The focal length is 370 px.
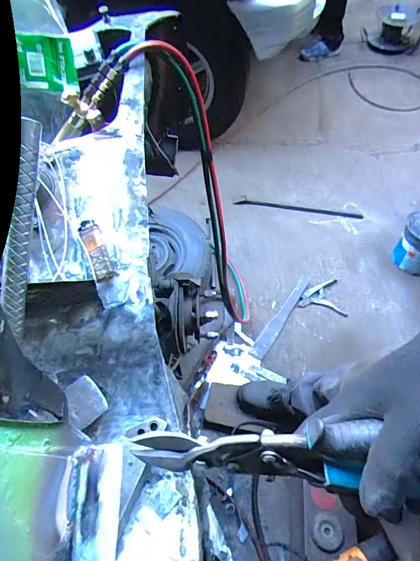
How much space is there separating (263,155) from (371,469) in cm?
197.4

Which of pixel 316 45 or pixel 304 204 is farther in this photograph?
pixel 316 45

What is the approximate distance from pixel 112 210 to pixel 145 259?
3.19 inches

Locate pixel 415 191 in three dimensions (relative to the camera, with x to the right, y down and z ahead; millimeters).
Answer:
(1058, -455, 1882)

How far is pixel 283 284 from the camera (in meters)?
1.57

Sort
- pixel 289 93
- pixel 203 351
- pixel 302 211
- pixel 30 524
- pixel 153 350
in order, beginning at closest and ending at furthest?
pixel 30 524
pixel 153 350
pixel 203 351
pixel 302 211
pixel 289 93

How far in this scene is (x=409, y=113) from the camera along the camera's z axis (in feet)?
7.35

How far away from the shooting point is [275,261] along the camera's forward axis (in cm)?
163.9

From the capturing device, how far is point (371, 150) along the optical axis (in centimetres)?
207.7

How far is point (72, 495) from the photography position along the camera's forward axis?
0.791ft

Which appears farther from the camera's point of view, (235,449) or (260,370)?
(260,370)

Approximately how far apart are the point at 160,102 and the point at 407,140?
1.75m

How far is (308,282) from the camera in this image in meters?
1.57

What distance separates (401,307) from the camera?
1.48 meters

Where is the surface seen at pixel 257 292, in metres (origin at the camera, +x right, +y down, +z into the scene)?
(0.200, 0.048, 1.540)

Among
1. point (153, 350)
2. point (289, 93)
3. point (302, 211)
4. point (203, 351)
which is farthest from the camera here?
point (289, 93)

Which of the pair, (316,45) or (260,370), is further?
(316,45)

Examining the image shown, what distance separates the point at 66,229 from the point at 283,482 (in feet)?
3.61

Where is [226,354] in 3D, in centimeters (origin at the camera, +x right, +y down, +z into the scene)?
(6.3, 28.4, 140.2)

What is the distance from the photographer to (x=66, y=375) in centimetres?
41.1

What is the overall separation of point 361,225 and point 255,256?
57.0cm

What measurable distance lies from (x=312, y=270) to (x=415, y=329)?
1.511 ft

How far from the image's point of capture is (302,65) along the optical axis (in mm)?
2405
